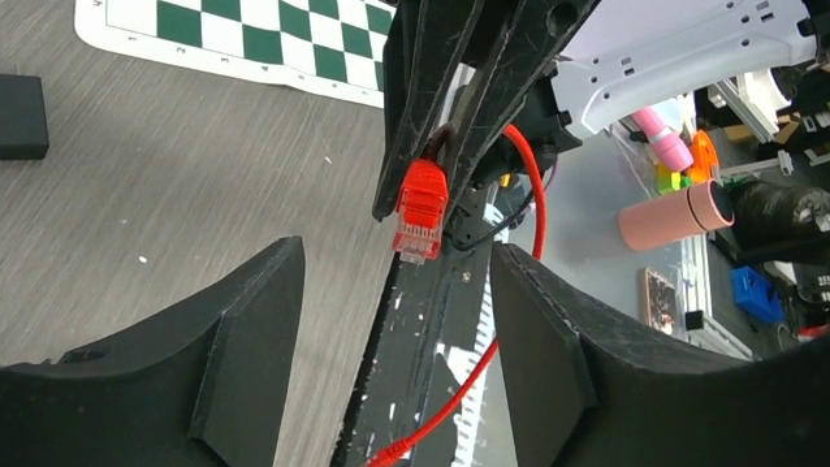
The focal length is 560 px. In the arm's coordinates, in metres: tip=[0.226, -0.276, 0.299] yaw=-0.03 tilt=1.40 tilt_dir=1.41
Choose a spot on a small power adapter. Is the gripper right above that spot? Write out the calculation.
Small power adapter: at (8, 95)
Spot straight below the gripper: (125, 375)
Error right in the image ≈ -0.109 m
Error up in the image ≈ 0.152 m
Image right, in the arm's axes = (cos(yaw), sin(yaw)) = (cos(-0.03), sin(-0.03)) = (1.000, -0.030)
Image up, in the arm's axes = (-sin(yaw), cos(yaw)) = (0.030, 1.000)
Move = error right × image right + error up × image up = -0.109 × (1.000, -0.030) + 0.152 × (0.030, 1.000) = (-0.104, 0.155) m
Goal = tip + move = (0.226, -0.276) + (-0.104, 0.155) = (0.122, -0.121) m
Length of the move = √((-0.104)² + 0.155²) = 0.187 m
Lined up (within 0.02 m)? 0.187 ≥ 0.02, so no
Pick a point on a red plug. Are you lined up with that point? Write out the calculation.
Red plug: at (426, 195)
Spot straight below the gripper: (125, 375)
Error right in the image ≈ 0.013 m
Error up in the image ≈ 0.018 m
Image right, in the arm's axes = (cos(yaw), sin(yaw)) = (cos(-0.03), sin(-0.03)) = (1.000, -0.030)
Image up, in the arm's axes = (-sin(yaw), cos(yaw)) = (0.030, 1.000)
Move = error right × image right + error up × image up = 0.013 × (1.000, -0.030) + 0.018 × (0.030, 1.000) = (0.014, 0.018) m
Goal = tip + move = (0.226, -0.276) + (0.014, 0.018) = (0.240, -0.258) m
Length of the move = √(0.014² + 0.018²) = 0.023 m
Lined up (within 0.02 m)? 0.023 ≥ 0.02, so no
